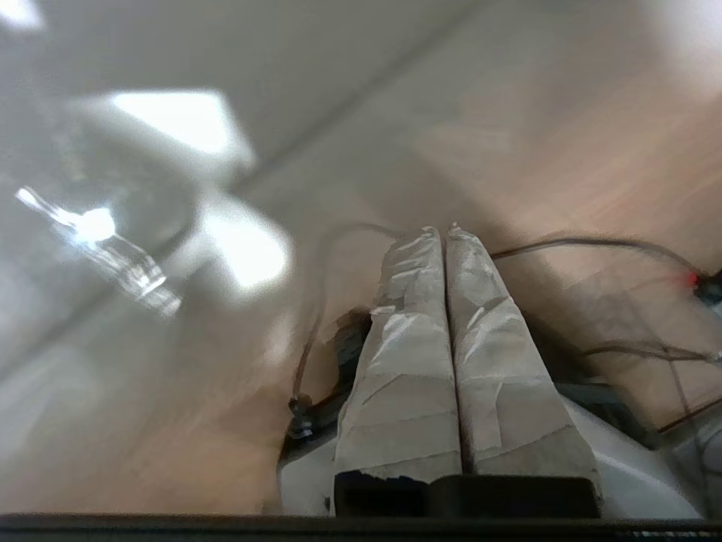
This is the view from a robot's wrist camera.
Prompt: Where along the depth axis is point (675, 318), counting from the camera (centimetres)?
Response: 75.6cm.

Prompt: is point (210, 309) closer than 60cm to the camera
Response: No.

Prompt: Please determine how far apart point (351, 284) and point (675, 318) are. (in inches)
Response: 21.2in.

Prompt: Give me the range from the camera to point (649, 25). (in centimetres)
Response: 57.8cm.

